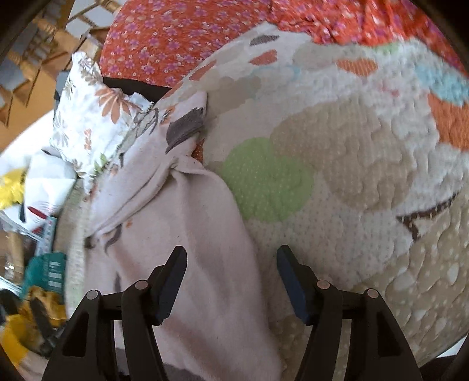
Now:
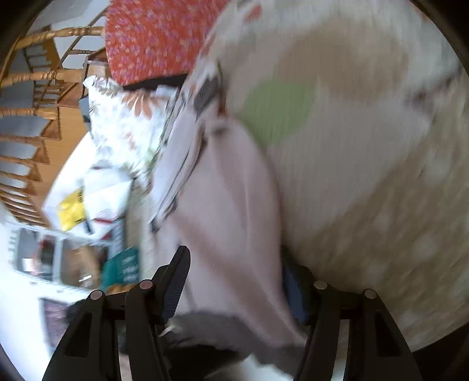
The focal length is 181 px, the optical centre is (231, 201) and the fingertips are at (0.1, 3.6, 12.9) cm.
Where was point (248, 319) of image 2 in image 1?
[202, 375]
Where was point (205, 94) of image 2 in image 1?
[187, 125]
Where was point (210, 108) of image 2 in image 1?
[186, 143]
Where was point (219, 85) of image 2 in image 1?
[203, 122]
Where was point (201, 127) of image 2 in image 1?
[173, 162]
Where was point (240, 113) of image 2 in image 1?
[219, 165]
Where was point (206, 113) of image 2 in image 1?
[180, 147]
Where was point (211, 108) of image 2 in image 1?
[187, 144]
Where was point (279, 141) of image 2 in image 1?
[263, 219]
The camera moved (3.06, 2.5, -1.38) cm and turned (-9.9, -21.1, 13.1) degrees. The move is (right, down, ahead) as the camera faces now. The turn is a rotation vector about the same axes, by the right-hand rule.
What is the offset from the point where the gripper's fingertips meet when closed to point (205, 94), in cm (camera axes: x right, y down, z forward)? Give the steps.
In image 1: (187, 125)
Lens distortion: too large to triangulate
Depth ~ 23.7 cm
Right of the camera ~ -3.9 cm
Down from the camera ~ -16.3 cm
From the fingertips = (right, down, depth) - fingertips = (-3.9, -16.3, 23.7) - (0.1, 3.6, 12.9) = (-4.0, -19.9, 10.8) cm
Would the fingertips close on that exact spot? no
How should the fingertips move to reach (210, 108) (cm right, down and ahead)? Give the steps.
In image 1: (186, 143)
Lens distortion: large, but it has little effect on this depth
With the camera's turn undone = (186, 143) rotated by (9.9, 21.1, -13.1) degrees = (236, 114)
Shift in x = 236 - 210 = 26 px
Pixels from centre = 236 - 231 = 5 px
Depth = (focal length * move right - pixels from centre * move ahead) / shift = (181 * 3.06 - 5 * (-1.38)) / 26 = (553.86 - (-6.9)) / 26 = 560.76 / 26 = 21.6 cm
Right of the camera ~ -2.8 cm
Down from the camera ~ -12.4 cm
From the fingertips = (right, down, depth) - fingertips = (-2.8, -12.4, 21.6) - (0.1, 3.6, 12.9) = (-2.9, -16.0, 8.7) cm
Would the fingertips close on that exact spot? no
